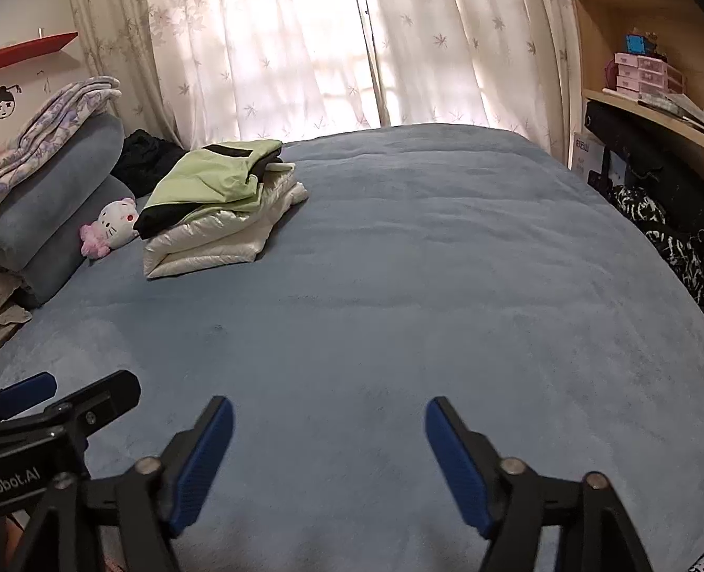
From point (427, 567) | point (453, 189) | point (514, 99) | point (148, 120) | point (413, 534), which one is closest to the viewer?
point (427, 567)

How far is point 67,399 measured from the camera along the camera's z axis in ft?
0.269

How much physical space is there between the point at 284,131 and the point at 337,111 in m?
0.254

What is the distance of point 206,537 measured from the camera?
187 mm

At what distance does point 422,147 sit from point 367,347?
804 mm

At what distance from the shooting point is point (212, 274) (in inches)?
21.13

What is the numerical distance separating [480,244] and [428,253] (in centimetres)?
9.2

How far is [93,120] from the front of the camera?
65.9 cm

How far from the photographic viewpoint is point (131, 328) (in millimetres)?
443

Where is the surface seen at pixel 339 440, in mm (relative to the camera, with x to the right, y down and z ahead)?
(-10, 138, 264)

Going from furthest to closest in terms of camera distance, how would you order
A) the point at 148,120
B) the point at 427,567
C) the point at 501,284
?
the point at 148,120
the point at 501,284
the point at 427,567

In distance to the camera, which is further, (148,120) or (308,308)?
(148,120)

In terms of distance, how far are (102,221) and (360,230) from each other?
0.757 metres

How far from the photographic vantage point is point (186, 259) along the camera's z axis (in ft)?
1.794

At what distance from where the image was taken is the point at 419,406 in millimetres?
282

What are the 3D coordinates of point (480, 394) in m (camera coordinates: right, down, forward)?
(0.126, 0.102, 0.280)

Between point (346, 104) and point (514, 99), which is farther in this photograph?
point (346, 104)

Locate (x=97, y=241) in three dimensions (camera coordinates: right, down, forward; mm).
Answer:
(-725, -150, 708)

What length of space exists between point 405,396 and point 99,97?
3.659 feet

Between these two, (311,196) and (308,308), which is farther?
(311,196)

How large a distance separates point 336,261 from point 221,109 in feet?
4.001

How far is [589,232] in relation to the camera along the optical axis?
479 millimetres

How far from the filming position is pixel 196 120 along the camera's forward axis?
1.260 meters
